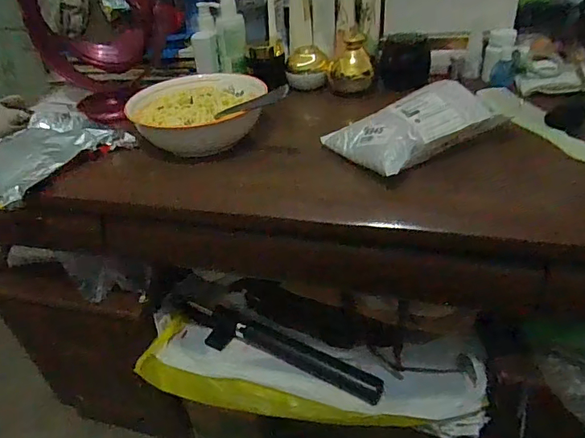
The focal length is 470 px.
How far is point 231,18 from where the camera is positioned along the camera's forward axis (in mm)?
712

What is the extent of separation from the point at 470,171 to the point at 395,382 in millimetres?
303

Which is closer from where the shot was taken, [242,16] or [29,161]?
[29,161]

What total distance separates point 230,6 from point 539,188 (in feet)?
1.633

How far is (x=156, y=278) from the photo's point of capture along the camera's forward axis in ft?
2.289

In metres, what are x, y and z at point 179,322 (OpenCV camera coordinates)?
(-0.179, 0.164, 0.724)

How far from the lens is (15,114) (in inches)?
25.94

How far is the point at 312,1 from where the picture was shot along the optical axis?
73.8 cm

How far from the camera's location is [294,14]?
2.435 feet

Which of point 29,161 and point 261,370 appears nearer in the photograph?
point 29,161

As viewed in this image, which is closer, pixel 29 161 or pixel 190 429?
pixel 29 161

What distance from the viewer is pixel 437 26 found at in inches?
29.32

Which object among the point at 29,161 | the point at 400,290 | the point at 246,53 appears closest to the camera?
the point at 29,161

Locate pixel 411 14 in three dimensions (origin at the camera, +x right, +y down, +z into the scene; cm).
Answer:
(18.4, -32.1, 75.7)

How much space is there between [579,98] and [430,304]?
1.047ft

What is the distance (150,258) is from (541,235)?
51.8cm

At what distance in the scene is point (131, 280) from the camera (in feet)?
2.254

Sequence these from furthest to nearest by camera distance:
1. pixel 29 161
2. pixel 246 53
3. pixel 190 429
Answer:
pixel 190 429, pixel 246 53, pixel 29 161

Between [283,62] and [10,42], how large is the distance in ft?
2.406

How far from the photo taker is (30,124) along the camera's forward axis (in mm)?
658

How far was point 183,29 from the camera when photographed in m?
0.830

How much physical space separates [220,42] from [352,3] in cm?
20.7

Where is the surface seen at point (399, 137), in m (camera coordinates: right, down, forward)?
(0.110, -0.086, 0.503)
